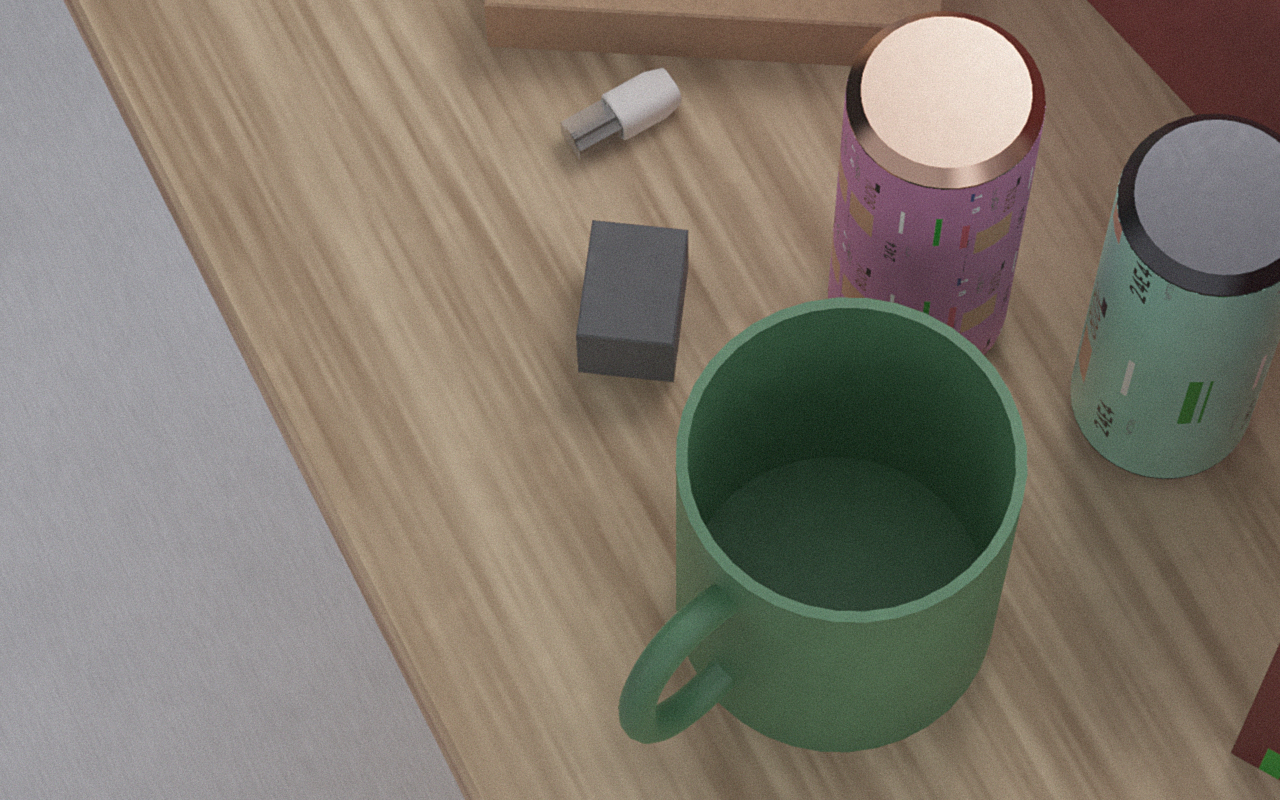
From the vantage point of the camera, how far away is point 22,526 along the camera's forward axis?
2.075 meters

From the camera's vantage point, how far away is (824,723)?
1.013 m

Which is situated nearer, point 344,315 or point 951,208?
point 951,208

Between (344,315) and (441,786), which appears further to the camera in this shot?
(441,786)

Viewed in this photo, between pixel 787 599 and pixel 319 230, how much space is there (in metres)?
0.234

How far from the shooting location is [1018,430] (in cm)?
95.8

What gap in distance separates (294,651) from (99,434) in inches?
6.91

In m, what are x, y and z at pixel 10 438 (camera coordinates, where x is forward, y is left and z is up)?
(2.096, 0.359, -0.022)

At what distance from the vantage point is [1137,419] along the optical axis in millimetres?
1031

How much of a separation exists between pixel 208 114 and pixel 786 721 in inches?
10.45

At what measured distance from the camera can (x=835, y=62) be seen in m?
1.121

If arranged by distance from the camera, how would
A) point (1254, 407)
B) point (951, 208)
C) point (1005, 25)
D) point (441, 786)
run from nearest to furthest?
point (951, 208) < point (1254, 407) < point (1005, 25) < point (441, 786)

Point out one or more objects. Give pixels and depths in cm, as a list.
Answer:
- block (632, 301): 106.3 cm
- mug (836, 516): 106.1 cm

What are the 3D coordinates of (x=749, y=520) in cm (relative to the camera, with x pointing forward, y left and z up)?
(106.0, -3.2, -3.5)

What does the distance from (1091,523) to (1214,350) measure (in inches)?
3.89

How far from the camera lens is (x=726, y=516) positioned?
1061mm

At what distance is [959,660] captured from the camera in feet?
3.288

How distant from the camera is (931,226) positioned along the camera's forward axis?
0.983 metres
